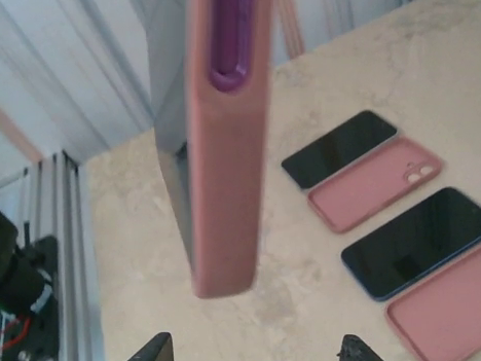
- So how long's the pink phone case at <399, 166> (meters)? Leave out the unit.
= 0.15
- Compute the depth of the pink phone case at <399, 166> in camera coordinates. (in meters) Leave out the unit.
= 0.48
